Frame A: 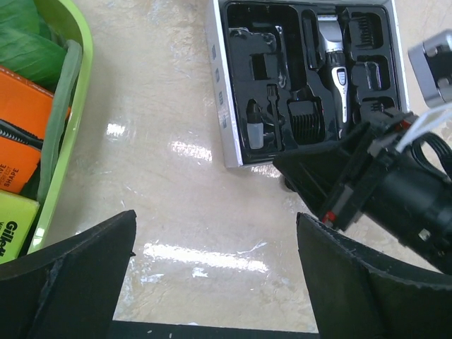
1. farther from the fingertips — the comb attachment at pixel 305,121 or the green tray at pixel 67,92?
comb attachment
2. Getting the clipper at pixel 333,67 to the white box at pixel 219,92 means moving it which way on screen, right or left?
left
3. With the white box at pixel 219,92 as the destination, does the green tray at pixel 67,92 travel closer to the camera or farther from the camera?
farther
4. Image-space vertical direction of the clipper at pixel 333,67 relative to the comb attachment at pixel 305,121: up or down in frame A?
up
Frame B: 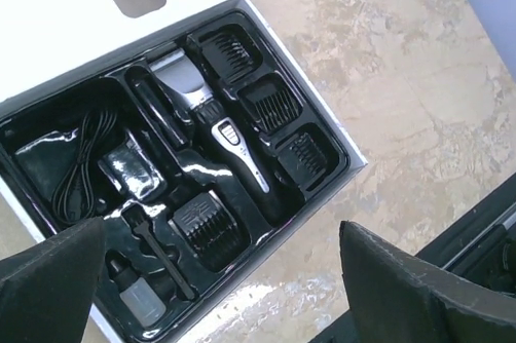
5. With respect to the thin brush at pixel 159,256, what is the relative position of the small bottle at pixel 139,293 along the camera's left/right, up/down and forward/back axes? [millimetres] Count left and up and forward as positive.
(12, -23, -14)
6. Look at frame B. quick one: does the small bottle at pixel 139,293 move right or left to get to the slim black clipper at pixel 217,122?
right
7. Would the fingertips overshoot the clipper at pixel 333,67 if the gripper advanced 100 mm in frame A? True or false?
false
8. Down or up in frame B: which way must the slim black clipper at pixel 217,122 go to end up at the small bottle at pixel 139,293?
down
